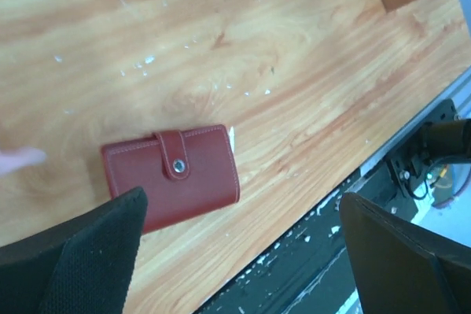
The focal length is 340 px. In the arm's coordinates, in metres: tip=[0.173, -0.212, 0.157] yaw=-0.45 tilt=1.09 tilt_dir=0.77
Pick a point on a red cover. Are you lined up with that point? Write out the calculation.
Red cover: pixel (176, 163)
Spot straight below the gripper: (140, 188)
Error right in the picture: about 0.019 m
Error up in the picture: about 0.020 m
Picture right, in the arm's axes = (cos(yaw), sin(yaw)) = (cos(-0.45), sin(-0.45)) = (0.900, -0.435)
Picture up, in the arm's axes = (-sin(yaw), cos(yaw)) = (0.435, 0.900)
Move = error right * picture right + error up * picture up = 0.019 * (0.900, -0.435) + 0.020 * (0.435, 0.900) = (0.026, 0.010) m
Goal = tip + move = (0.173, -0.212) + (0.026, 0.010) = (0.199, -0.202) m
Distance to move = sqrt(0.026^2 + 0.010^2) = 0.028 m
Lined up (within 0.02 m)? 0.028 >= 0.02, so no
